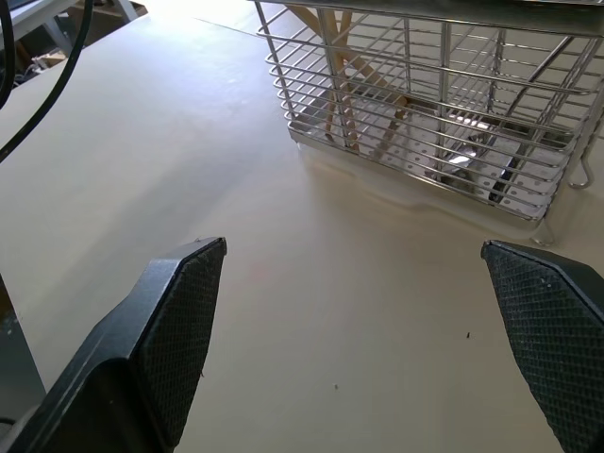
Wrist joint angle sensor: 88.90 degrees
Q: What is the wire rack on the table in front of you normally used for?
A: It is normally used for holding utensils or dishes, often while they drain and dry.
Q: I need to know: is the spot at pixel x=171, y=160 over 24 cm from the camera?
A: Yes
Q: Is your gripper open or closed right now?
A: It is open.
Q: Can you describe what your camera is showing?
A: I see a pale tabletop with a metal wire rack holding utensils and wooden pieces, with two dark textured gripper fingers in the foreground and a black cable at the upper left.
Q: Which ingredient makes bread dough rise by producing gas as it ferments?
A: Yeast
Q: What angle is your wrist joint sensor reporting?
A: 88.90 degrees
